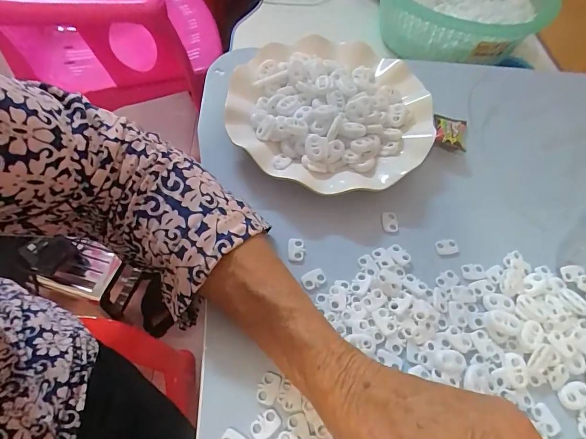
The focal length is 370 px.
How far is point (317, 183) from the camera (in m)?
0.33
